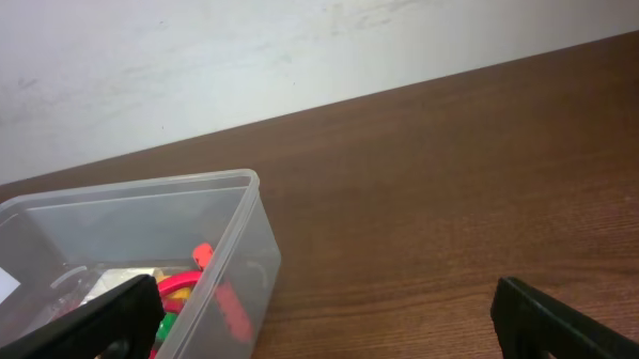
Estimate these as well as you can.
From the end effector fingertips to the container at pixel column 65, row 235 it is 41.8 cm.
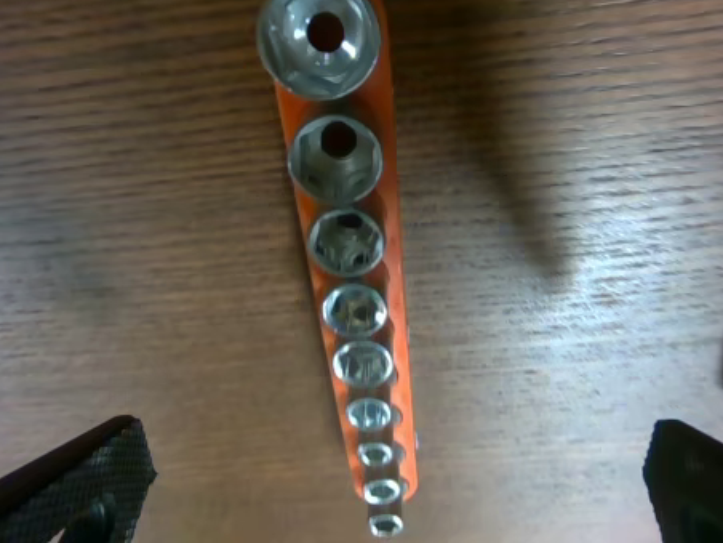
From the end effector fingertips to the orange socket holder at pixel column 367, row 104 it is 6.0 cm.
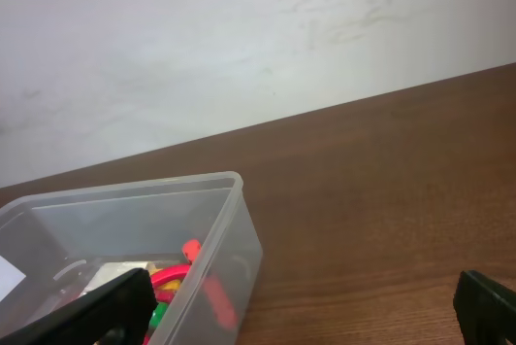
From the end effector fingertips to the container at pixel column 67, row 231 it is 41.6 cm.
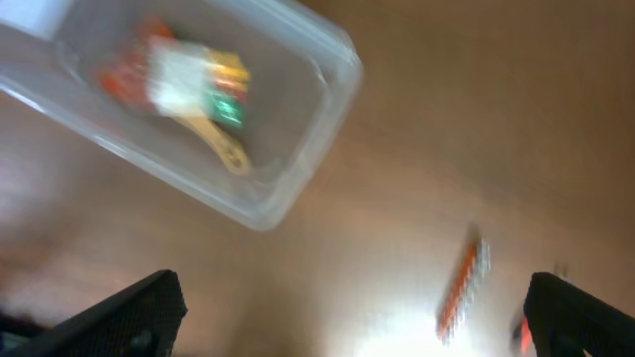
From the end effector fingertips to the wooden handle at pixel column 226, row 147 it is 34.2 cm.
